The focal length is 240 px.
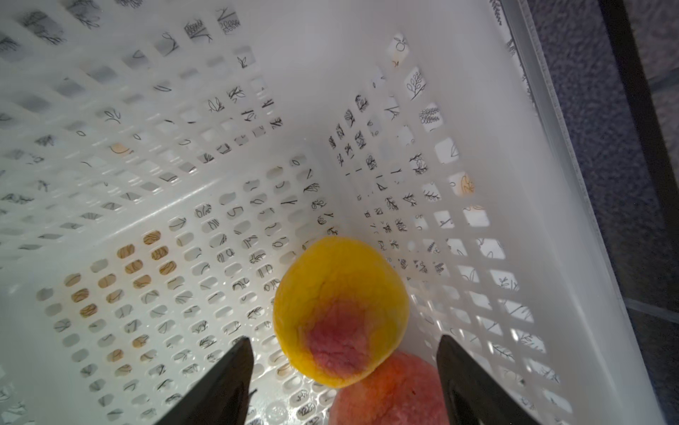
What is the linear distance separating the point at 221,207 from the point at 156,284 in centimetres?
5.9

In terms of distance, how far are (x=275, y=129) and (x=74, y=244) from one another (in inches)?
5.31

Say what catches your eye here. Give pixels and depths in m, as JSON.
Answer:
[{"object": "red blush", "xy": [340, 309], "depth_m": 0.097}]

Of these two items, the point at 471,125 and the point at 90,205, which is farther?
the point at 90,205

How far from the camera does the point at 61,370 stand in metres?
0.141

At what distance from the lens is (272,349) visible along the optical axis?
0.154m

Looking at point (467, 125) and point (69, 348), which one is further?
point (69, 348)

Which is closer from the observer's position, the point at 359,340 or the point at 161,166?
the point at 359,340

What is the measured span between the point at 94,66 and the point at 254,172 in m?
0.082

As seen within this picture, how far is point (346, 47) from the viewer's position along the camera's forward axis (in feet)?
0.299

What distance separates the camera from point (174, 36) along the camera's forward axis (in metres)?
0.081

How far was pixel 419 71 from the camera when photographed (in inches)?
2.76

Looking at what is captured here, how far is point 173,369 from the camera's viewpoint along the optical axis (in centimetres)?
14.8

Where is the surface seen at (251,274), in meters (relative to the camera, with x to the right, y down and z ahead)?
(-0.058, 0.036, 0.152)

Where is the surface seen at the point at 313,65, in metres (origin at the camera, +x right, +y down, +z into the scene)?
(-0.013, -0.063, 0.109)

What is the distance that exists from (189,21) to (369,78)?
0.063m

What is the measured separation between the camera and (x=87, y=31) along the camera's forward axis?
0.228 feet

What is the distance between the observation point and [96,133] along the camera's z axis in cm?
9.5
